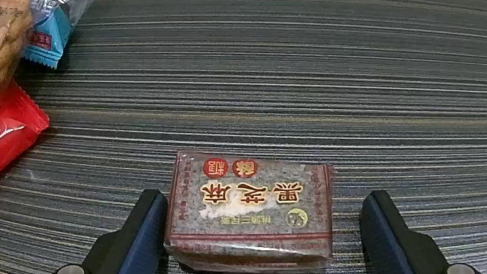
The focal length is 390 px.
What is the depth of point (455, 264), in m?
0.074
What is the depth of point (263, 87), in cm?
16.0
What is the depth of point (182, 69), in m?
0.166
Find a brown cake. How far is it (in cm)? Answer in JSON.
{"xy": [252, 208], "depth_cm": 10.6}
